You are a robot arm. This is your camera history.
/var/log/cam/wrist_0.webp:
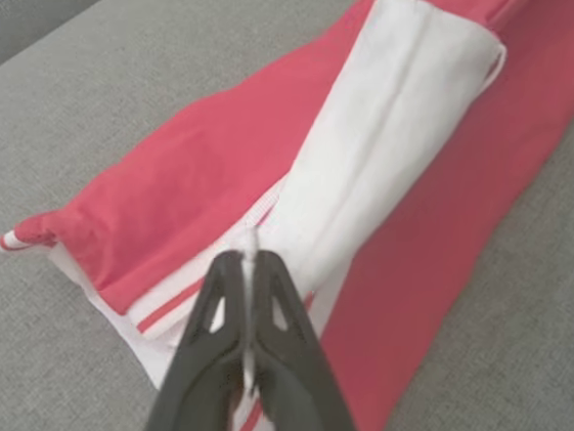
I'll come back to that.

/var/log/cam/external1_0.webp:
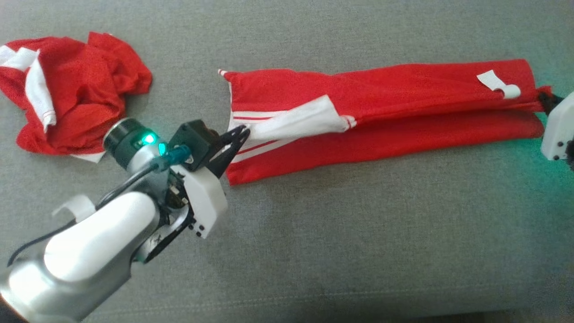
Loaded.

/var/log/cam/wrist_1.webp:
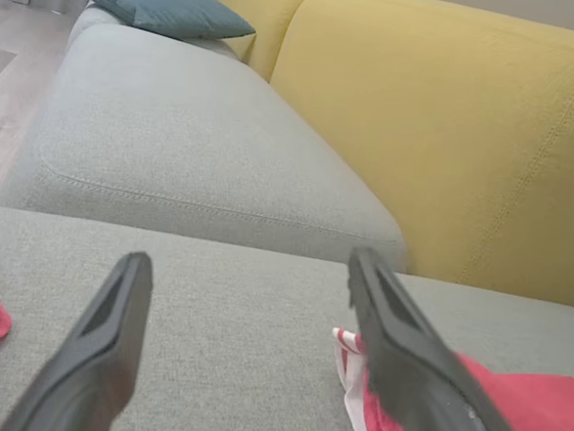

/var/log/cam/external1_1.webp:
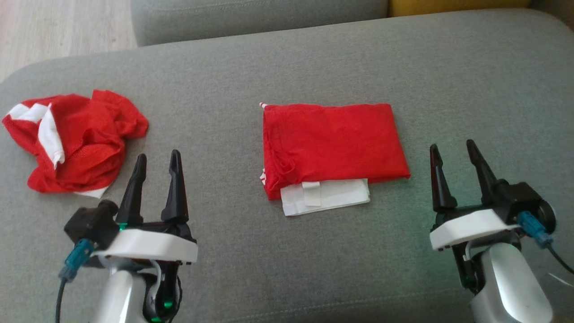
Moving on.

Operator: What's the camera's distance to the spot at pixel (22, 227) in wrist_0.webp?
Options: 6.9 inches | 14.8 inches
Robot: 6.9 inches
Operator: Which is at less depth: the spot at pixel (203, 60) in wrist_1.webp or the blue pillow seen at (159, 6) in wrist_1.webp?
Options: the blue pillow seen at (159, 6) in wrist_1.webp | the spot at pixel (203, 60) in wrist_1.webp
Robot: the spot at pixel (203, 60) in wrist_1.webp
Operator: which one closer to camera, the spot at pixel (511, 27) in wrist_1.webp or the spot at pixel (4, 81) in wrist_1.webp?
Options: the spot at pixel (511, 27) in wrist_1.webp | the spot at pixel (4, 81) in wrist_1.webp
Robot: the spot at pixel (511, 27) in wrist_1.webp
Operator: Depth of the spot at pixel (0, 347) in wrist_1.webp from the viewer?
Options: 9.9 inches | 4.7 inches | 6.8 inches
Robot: 9.9 inches
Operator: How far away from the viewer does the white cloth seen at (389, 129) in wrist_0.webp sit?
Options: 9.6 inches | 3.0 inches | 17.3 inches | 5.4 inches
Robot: 5.4 inches
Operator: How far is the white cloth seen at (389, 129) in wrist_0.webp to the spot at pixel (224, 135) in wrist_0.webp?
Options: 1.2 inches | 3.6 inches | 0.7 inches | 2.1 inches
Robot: 3.6 inches
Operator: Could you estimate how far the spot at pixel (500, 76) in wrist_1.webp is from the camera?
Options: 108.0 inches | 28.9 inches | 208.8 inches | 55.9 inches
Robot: 28.9 inches
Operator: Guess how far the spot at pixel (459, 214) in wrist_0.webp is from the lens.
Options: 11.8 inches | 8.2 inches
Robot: 8.2 inches
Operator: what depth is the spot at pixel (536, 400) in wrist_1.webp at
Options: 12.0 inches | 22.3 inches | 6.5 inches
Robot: 12.0 inches
